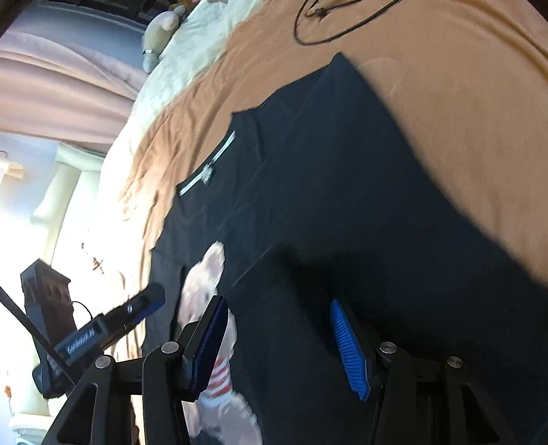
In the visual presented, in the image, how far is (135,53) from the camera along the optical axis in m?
1.001

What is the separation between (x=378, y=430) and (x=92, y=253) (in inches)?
44.21

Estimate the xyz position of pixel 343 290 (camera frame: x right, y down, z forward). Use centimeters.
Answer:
(3.8, 3.7, 12.8)

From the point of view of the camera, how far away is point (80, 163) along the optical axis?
4.302 ft

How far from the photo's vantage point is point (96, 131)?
4.123 feet

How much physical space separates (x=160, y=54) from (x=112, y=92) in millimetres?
387

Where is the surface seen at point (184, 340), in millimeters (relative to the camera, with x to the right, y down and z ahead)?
(-34, 44, 81)

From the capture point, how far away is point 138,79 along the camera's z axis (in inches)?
41.27

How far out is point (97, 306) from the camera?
2.378ft

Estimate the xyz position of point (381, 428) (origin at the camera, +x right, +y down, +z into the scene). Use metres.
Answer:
(0.024, 0.046, 0.037)

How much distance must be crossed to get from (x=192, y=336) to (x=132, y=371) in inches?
1.13

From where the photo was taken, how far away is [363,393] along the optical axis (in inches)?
2.28

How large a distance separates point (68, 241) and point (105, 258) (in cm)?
63.6

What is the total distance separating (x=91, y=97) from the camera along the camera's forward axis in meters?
1.040

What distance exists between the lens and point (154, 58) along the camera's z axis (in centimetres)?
95.4

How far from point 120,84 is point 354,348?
152.8 cm

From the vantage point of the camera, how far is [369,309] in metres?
0.114

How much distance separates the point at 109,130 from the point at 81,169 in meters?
0.356
